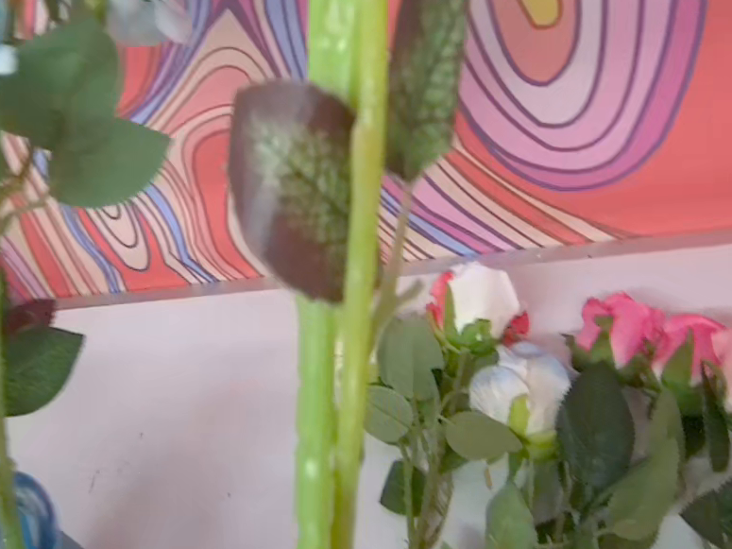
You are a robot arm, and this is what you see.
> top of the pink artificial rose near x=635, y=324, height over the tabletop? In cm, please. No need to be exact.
4
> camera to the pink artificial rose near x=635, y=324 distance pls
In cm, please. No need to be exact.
41
